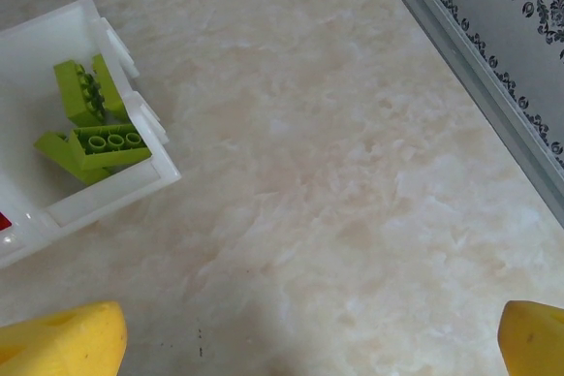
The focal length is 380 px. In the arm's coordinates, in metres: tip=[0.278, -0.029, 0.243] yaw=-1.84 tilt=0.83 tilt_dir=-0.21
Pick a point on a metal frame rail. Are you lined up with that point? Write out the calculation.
Metal frame rail: pixel (504, 124)
Spot straight below the gripper: (330, 326)
Gap right in the image: about 0.197 m
Gap up in the image: about 0.205 m
Image right, in the arm's axes = (cos(yaw), sin(yaw)) = (cos(-1.84), sin(-1.84)) = (-0.266, -0.964)
Image up, in the arm's axes = (-sin(yaw), cos(yaw)) = (0.964, -0.266)
Move = gap right * image right + gap up * image up = 0.197 * (-0.266, -0.964) + 0.205 * (0.964, -0.266) = (0.145, -0.244) m
New position = tip + move = (0.278, -0.029) + (0.145, -0.244) = (0.423, -0.273) m
Distance to move = sqrt(0.145^2 + (-0.244)^2) = 0.284 m
Lined up (within 0.02 m)? 0.284 >= 0.02, so no
